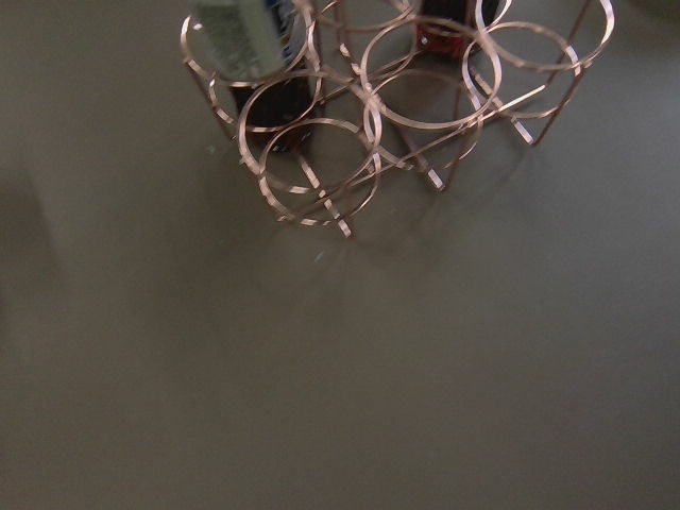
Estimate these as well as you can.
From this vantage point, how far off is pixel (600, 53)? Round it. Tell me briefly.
49 centimeters, roughly.
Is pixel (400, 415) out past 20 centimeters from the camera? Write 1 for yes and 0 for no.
1
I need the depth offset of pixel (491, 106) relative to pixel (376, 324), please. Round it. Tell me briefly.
The gap is 7 centimeters.
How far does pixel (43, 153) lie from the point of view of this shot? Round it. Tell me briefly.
Roughly 45 centimeters.
